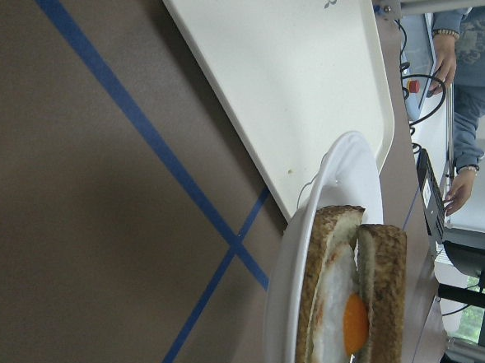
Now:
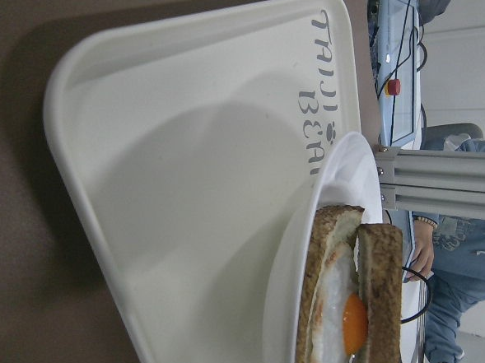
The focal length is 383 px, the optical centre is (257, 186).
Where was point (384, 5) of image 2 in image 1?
out of view
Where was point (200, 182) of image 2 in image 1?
[244, 15]
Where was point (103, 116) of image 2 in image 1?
out of view
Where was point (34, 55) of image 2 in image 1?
out of view
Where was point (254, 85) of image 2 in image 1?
out of view
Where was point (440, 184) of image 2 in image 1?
out of view
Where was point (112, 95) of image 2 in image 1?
out of view
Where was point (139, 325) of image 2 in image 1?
[230, 109]
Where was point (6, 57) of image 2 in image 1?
out of view
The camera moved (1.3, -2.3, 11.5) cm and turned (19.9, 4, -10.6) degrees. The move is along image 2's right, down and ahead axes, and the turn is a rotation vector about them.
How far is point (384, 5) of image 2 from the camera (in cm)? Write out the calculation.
In image 1: out of view, so can't triangulate
Depth ≈ 69.5 cm
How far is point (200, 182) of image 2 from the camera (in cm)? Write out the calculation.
In image 1: (244, 15)
Lens distortion: small
Without the rotation = (244, 15) rotated by (-19.9, -4, 10.6) degrees = (237, 155)
Parallax in x = 237 − 200 = 37 px
Pixels from centre = 237 − 257 = -20 px
Depth = (focal length × move right − pixels from centre × move ahead) / parallax = (383 × 1.3 − (-20) × 11.5) / 37 = (497.9 − (-230)) / 37 = 727.9 / 37 = 19.7 cm
